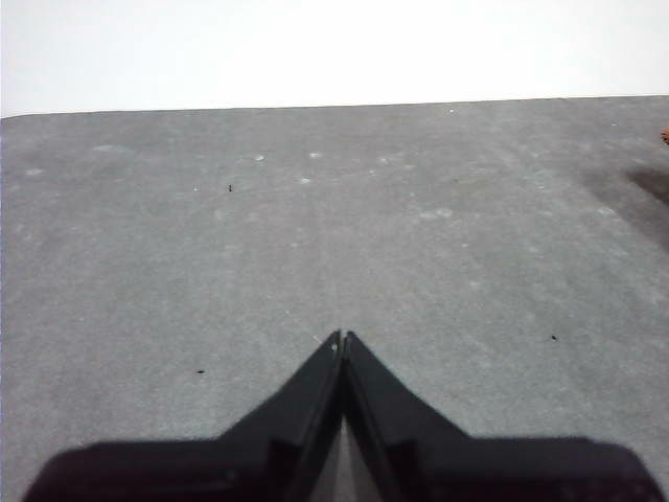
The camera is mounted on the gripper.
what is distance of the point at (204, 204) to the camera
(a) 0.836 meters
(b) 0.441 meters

b

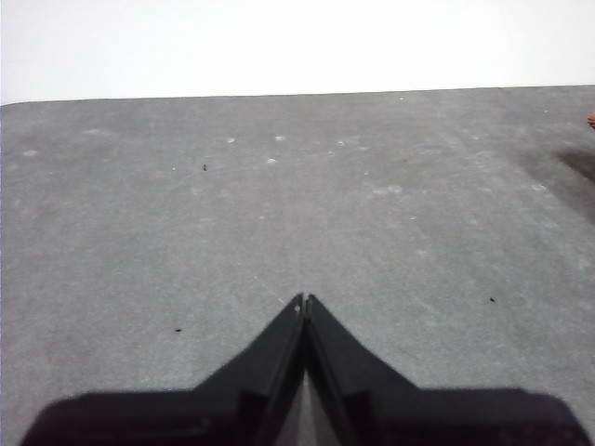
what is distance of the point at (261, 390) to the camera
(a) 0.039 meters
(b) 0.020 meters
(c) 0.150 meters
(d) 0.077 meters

d

